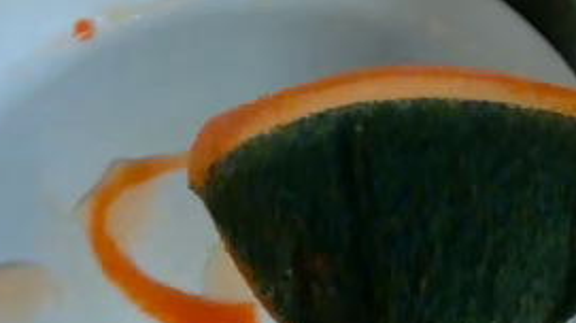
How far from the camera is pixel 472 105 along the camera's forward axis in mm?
72

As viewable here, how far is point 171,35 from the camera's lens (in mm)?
167

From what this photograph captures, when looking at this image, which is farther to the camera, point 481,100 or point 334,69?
point 334,69

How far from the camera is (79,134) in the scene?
0.540ft

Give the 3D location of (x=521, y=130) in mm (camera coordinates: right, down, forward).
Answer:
(25, -3, 71)

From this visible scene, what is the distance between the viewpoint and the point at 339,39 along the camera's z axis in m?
0.17

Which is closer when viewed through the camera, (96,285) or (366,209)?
(366,209)

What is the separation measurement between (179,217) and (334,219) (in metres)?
0.10

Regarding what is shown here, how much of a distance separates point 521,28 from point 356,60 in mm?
44

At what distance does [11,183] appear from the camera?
16.2cm

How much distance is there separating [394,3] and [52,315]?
0.345 feet

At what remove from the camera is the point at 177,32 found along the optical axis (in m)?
0.17

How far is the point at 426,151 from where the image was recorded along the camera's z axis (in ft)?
0.23

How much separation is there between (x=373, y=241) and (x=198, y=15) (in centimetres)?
10.6

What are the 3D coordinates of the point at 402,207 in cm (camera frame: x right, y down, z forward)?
(1.2, 0.5, 7.2)

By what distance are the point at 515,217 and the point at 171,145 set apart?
10.9 centimetres

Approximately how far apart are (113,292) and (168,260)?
0.044ft

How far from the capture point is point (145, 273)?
0.17m

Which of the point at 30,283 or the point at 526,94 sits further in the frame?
the point at 30,283

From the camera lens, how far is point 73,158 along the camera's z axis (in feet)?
0.54

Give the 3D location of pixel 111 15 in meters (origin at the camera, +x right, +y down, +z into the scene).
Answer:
(-0.037, -0.031, 0.161)
